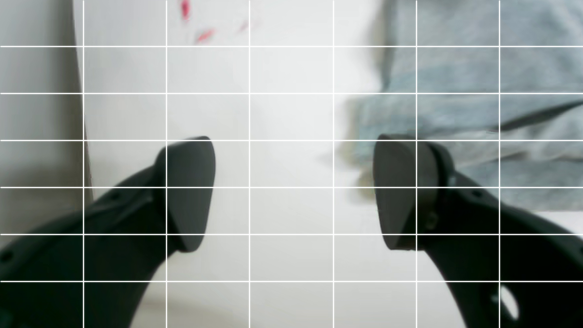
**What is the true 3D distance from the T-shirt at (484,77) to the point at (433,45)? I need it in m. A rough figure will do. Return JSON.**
{"answer_m": 0.05}

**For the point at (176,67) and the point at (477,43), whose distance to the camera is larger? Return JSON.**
{"answer": "point at (176,67)"}

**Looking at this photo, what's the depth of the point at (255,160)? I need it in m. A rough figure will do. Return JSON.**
{"answer_m": 0.27}

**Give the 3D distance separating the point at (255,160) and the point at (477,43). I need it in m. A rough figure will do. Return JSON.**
{"answer_m": 0.21}

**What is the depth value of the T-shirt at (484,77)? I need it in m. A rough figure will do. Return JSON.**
{"answer_m": 0.20}

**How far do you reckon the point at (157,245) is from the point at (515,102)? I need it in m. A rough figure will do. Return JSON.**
{"answer_m": 0.25}

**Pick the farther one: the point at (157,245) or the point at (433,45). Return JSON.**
{"answer": "point at (433,45)"}

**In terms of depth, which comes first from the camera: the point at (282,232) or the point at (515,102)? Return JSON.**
{"answer": "point at (515,102)"}

